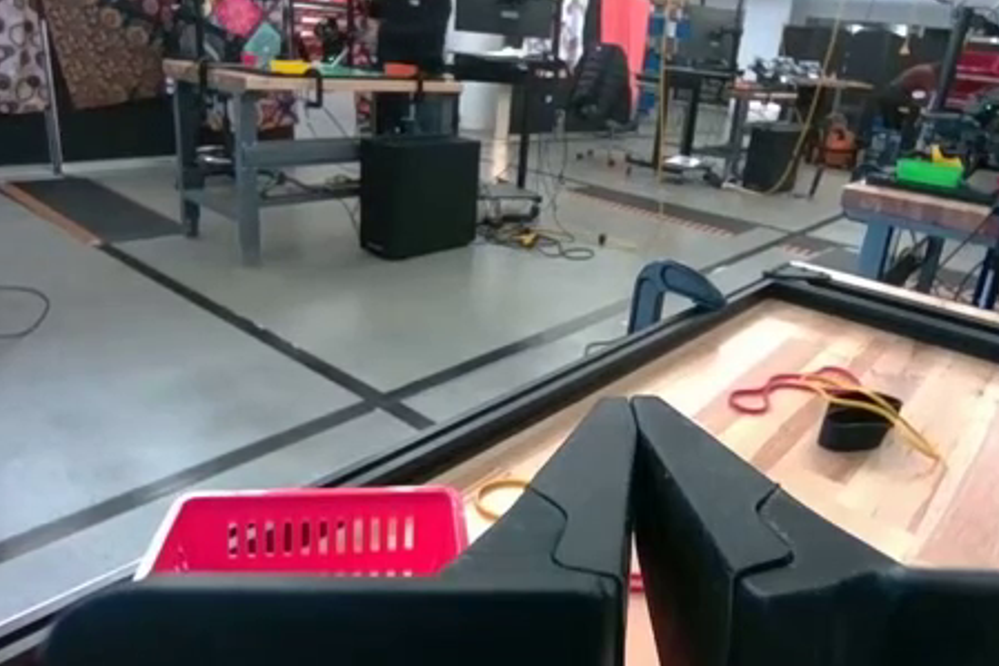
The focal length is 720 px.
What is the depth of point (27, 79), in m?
3.925
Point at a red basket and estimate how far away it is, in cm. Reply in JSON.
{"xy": [299, 531], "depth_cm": 29.0}
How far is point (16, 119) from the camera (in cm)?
409.6
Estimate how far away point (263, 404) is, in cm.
220.8
